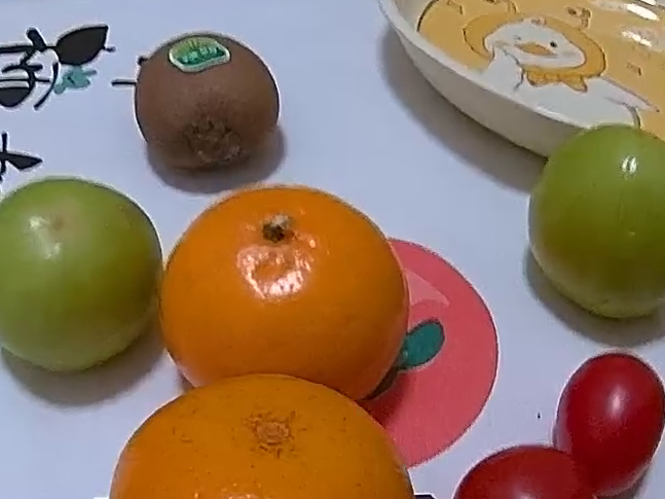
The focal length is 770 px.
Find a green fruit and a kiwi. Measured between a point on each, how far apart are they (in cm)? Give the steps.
Green fruit: at (66, 255), depth ≈ 18.4 cm
Kiwi: at (209, 102), depth ≈ 24.0 cm
Gap across the image ≈ 6.4 cm
Depth gap = 24.0 − 18.4 = 5.6 cm
Total distance = √(gap across the image² + depth gap²) = √(6.4² + 5.6²) = 8.5 cm
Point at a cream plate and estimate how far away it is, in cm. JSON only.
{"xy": [545, 28], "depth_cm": 31.4}
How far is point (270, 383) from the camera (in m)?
0.141
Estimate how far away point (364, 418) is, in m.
0.139
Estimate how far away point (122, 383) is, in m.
0.211
